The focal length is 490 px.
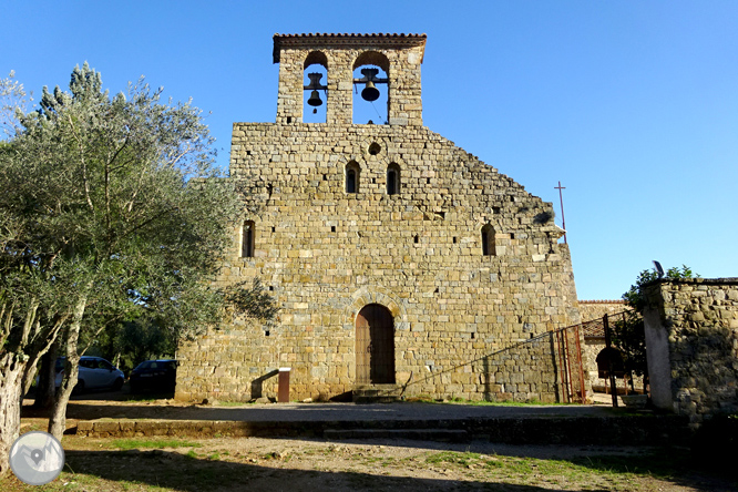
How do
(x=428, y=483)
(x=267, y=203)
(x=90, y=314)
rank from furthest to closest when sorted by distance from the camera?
(x=267, y=203) > (x=90, y=314) > (x=428, y=483)

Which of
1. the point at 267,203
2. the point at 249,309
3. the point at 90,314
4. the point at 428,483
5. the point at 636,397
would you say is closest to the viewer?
the point at 428,483

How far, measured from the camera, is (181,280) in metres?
9.35

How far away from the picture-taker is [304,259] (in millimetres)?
13945

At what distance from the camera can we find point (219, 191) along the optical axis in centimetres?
1013

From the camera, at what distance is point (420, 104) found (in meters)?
15.2

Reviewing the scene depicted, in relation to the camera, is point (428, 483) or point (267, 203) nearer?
point (428, 483)

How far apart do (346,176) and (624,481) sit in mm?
10593

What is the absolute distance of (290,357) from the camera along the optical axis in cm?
1329

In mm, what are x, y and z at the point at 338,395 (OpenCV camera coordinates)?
(-812, 3971, 13094)

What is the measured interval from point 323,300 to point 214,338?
3.11 meters

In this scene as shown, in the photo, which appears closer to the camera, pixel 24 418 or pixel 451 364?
pixel 24 418

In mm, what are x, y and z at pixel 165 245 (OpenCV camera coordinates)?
(-3892, -11, 9406)

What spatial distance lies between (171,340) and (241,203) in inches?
131

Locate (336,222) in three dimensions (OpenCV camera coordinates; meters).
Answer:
(-0.95, -0.69, 14.27)

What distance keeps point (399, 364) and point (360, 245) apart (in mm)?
3475

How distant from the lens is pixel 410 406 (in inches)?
468

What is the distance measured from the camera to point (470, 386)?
13266 millimetres

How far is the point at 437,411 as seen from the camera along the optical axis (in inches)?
416

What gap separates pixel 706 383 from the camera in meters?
8.51

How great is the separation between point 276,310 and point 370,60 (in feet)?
28.5

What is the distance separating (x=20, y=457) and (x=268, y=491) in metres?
2.86

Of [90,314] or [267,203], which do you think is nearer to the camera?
[90,314]
